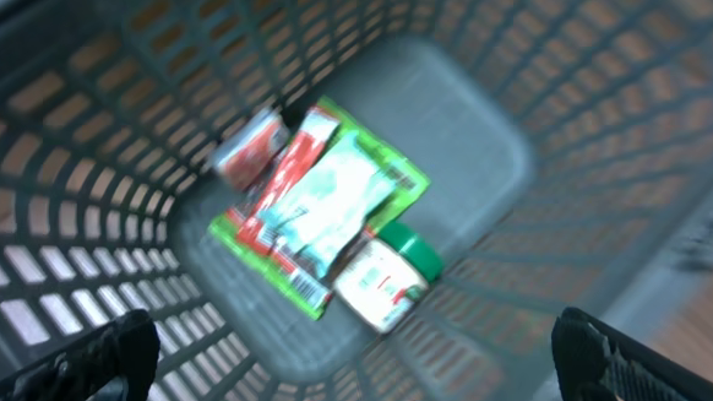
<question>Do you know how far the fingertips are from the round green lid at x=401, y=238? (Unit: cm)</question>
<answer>25.4 cm in a straight line.</answer>
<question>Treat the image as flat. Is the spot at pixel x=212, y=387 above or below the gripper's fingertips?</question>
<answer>The spot at pixel x=212, y=387 appears below the gripper's fingertips in the image.</answer>
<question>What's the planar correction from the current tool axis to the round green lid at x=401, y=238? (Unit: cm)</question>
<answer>It's 3.8 cm right and 11.8 cm down.</answer>
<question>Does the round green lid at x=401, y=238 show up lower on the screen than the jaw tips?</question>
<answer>No.</answer>
